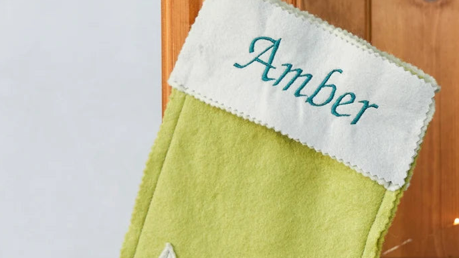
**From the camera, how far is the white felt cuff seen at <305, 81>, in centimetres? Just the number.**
62.3

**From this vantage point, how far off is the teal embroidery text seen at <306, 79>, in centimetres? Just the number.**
62.3

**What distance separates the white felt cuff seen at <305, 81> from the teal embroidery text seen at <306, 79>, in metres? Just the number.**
0.002

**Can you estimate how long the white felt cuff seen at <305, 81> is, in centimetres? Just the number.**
19.2

